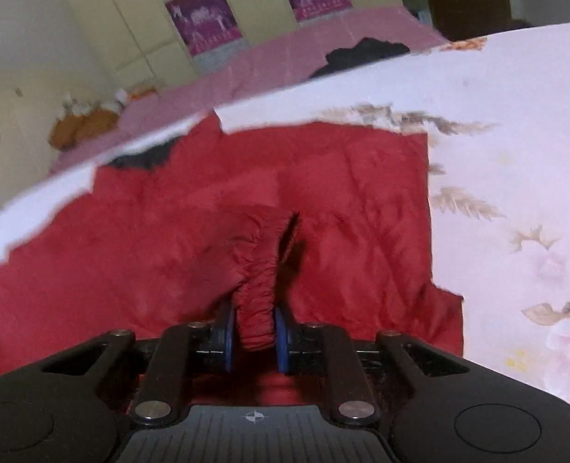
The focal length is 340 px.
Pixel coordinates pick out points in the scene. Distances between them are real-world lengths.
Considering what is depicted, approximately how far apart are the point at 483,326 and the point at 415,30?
137.1 cm

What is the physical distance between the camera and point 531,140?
239 mm

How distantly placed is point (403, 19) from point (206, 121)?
136.3 centimetres

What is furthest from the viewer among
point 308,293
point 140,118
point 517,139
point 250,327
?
point 140,118

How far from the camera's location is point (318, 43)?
1369 mm

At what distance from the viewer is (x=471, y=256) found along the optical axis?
19.5 cm

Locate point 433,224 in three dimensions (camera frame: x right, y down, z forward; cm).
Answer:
(10.1, -0.4, 22.2)

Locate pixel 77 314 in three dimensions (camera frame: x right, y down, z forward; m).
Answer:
(-0.145, 0.060, 0.209)

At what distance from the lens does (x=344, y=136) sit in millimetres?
317

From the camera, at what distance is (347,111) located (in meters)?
0.36

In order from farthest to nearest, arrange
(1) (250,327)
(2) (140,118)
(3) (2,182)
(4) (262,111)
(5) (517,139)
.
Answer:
(2) (140,118) > (3) (2,182) > (4) (262,111) > (5) (517,139) > (1) (250,327)

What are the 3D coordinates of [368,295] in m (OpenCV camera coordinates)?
(0.048, 0.036, 0.192)

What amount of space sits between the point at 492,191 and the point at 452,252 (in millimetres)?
66

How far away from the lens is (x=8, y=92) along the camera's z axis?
1.18m

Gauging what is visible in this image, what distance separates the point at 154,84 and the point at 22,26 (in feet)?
3.51

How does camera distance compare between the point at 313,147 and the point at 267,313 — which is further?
the point at 313,147

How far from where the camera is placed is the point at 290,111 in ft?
1.31

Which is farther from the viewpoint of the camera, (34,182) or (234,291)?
(34,182)

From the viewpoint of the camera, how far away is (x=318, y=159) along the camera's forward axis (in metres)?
0.28

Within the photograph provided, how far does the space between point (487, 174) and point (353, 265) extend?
0.444 feet

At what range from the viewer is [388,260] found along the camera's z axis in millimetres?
201

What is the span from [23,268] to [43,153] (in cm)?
144.9

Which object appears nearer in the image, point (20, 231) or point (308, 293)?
point (308, 293)
